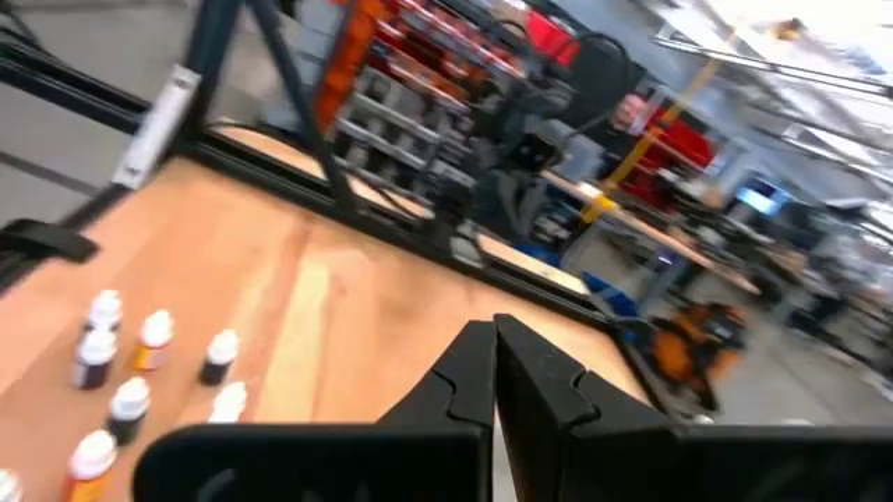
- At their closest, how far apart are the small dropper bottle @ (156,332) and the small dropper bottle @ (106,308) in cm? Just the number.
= 1.5
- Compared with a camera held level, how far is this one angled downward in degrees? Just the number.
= 25
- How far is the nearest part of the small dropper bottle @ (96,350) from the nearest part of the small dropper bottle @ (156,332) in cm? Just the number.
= 1.9
